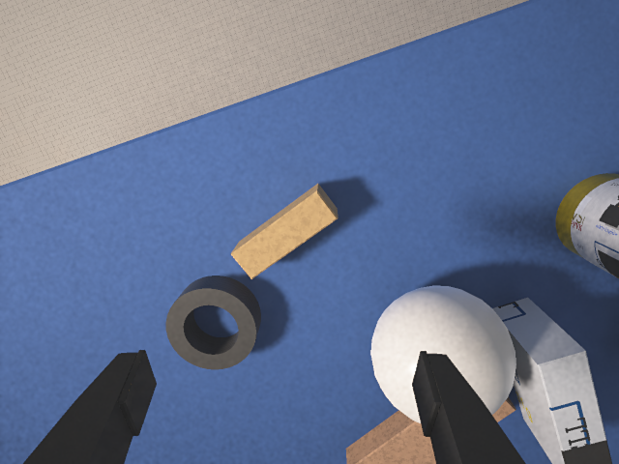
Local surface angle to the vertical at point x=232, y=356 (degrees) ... 89
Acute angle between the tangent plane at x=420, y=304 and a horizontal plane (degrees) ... 78
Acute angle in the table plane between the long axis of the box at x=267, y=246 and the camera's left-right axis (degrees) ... 37
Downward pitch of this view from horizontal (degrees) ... 73
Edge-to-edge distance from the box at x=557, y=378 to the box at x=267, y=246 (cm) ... 11.1
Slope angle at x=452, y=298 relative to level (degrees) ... 82
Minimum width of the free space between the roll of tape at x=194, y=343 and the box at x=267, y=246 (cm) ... 1.6
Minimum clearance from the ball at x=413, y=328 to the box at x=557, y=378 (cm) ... 0.4
